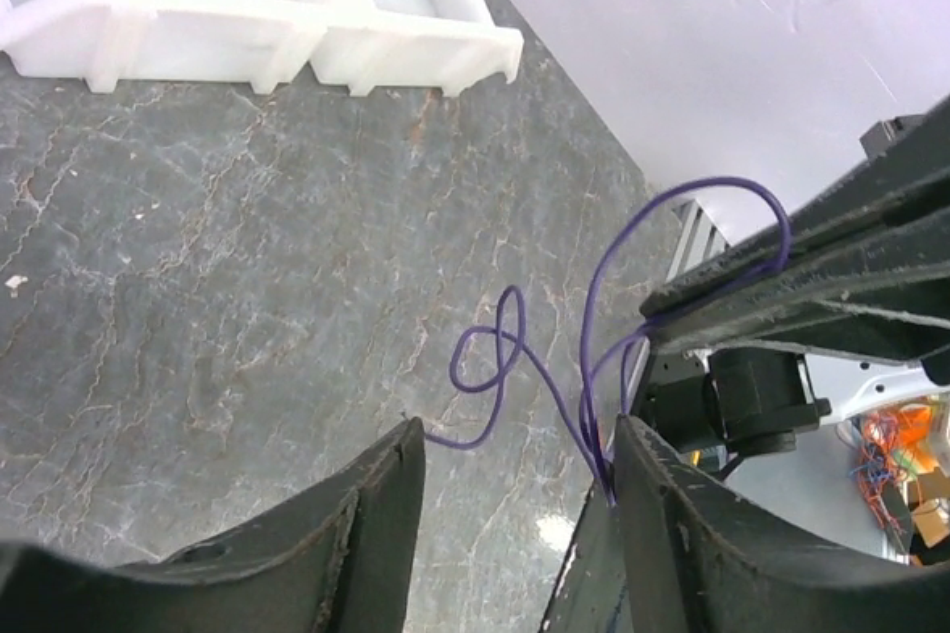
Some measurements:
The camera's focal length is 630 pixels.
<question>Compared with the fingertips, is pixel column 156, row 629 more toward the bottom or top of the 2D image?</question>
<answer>bottom</answer>
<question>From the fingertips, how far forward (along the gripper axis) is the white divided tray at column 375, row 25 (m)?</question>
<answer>0.302</answer>
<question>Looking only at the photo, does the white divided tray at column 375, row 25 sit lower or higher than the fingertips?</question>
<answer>higher</answer>
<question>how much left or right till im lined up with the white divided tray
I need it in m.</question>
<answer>0.084 left</answer>
